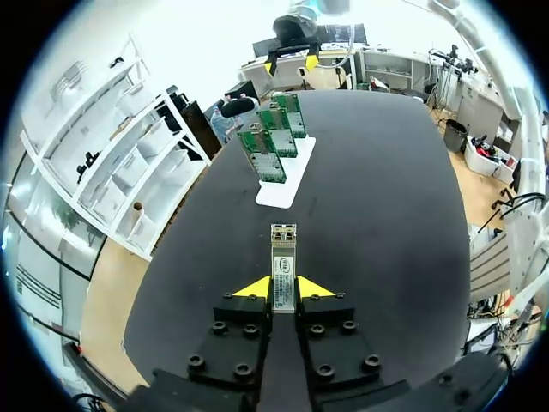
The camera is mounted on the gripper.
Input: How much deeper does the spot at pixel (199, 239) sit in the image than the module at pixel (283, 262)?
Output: 25.8 cm
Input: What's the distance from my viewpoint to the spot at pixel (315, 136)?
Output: 46.5 cm
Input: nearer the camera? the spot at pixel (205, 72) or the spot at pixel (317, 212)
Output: The spot at pixel (317, 212)
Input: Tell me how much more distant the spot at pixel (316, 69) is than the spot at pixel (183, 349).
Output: 114.0 cm
